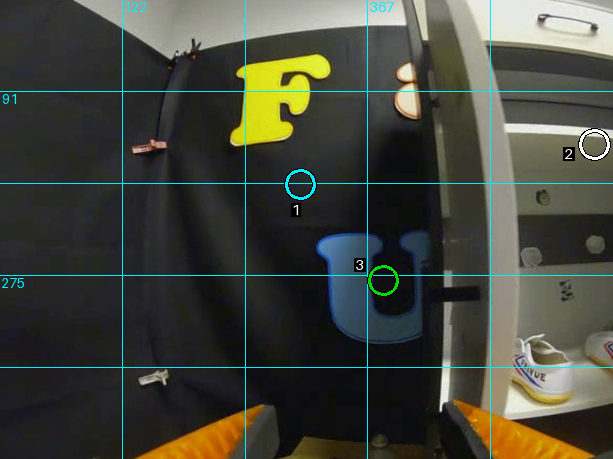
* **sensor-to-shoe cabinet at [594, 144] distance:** 37.3 cm
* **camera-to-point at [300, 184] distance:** 85.7 cm
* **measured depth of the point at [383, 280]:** 79.0 cm
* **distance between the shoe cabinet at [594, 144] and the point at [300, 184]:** 67.4 cm
